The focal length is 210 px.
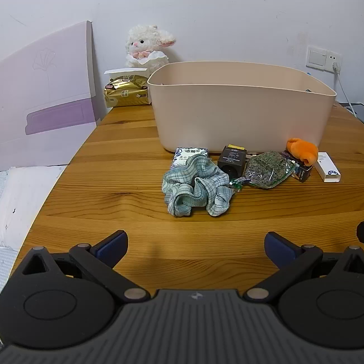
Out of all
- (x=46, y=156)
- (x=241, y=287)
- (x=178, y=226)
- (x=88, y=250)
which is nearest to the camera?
(x=88, y=250)

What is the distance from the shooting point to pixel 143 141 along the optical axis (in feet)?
1.281

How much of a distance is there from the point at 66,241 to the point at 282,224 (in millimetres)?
267

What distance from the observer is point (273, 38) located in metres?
0.567

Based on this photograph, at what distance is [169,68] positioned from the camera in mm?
394

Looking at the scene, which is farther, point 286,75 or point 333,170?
point 286,75

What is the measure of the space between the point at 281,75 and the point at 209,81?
0.550 feet

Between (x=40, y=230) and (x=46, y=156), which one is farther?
(x=46, y=156)

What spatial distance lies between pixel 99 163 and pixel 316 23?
863mm

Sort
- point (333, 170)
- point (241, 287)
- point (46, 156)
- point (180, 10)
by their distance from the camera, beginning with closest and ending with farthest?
point (241, 287)
point (333, 170)
point (180, 10)
point (46, 156)

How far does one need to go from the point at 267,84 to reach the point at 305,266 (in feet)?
1.465

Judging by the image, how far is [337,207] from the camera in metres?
0.229

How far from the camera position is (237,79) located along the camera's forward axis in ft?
1.360

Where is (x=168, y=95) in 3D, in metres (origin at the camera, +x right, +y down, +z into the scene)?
(-0.020, -0.115, 0.264)

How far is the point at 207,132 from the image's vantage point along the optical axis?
298mm

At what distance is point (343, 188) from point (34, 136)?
41.10 inches

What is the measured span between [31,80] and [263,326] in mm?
964

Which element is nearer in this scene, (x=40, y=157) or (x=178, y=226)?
(x=178, y=226)

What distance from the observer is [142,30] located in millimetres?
510

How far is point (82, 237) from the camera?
0.233 m

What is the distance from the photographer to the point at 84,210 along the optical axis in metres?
0.267

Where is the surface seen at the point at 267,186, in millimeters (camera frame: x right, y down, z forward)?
(112, 6, 259)

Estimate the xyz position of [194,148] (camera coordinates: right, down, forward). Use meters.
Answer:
(0.018, -0.050, 0.313)
